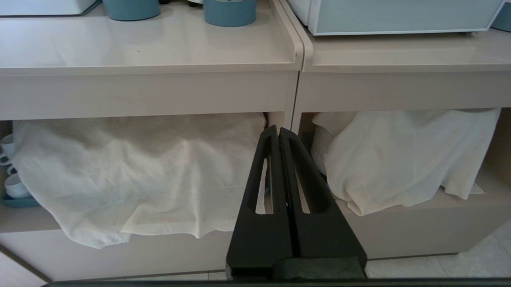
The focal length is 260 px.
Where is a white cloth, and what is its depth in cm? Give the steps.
Position in the image: (401, 152)
Edges: (325, 164), (483, 159)
Span in pixels = sqrt((483 - 325)^2 + (164 - 159)^2) = 158 px
Real span ≈ 46.4 cm
Depth = focal length * real span / span in pixels = 260 * 46.4 / 158 = 76.4 cm
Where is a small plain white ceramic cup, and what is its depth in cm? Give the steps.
Position in the image: (16, 190)
Edges: (8, 177), (21, 198)
Span in pixels = sqrt((21 - 8)^2 + (198 - 177)^2) = 25 px
Real span ≈ 7.1 cm
Depth = focal length * real span / span in pixels = 260 * 7.1 / 25 = 73.8 cm
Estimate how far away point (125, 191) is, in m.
0.743
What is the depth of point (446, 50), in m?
0.501
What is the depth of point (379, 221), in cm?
84.2
